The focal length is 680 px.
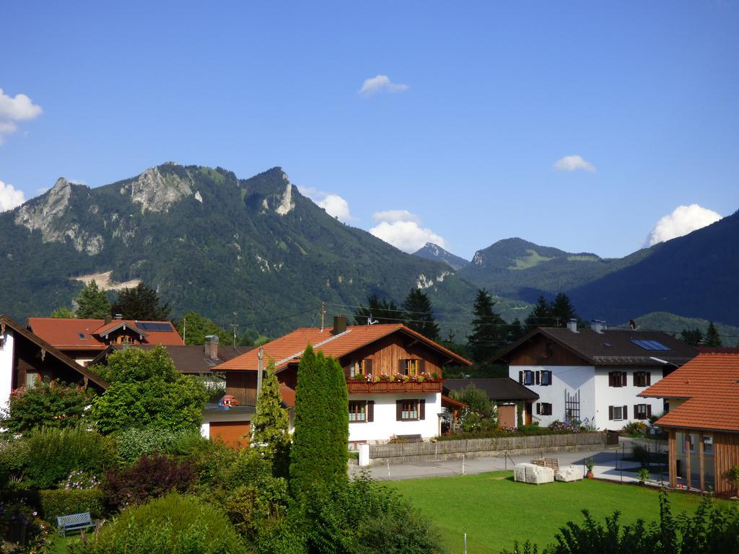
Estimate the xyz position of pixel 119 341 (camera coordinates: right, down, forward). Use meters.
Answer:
(-25.12, 6.49, 67.94)

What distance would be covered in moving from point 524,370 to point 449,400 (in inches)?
467

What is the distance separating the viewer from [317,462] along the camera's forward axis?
19.6m

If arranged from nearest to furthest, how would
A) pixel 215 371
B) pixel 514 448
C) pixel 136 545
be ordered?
pixel 136 545
pixel 514 448
pixel 215 371

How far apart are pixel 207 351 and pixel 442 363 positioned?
28.6m

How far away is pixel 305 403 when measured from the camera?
20656 mm

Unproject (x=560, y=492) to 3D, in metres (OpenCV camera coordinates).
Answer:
(7.81, 8.81, 27.67)

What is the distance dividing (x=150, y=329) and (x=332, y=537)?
66.3 m

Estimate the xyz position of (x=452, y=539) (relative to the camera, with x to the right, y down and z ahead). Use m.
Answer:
(2.34, 7.45, 19.14)

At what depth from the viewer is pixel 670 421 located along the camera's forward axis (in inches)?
1126

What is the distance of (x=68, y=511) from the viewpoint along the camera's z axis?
67.2 ft

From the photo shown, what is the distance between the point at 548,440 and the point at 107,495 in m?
28.2

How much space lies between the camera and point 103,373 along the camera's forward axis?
36031 millimetres

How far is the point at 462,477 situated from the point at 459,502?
6.33 metres

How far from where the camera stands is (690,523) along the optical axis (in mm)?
9766

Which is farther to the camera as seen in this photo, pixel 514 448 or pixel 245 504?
pixel 514 448

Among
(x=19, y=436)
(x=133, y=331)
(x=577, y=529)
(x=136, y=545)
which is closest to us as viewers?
(x=577, y=529)

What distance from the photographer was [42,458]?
22.2 meters

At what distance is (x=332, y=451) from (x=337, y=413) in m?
1.22

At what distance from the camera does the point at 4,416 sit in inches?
1053

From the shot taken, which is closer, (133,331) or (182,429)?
(182,429)

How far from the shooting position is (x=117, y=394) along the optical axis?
28.5 meters

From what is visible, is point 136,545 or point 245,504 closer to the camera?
point 136,545
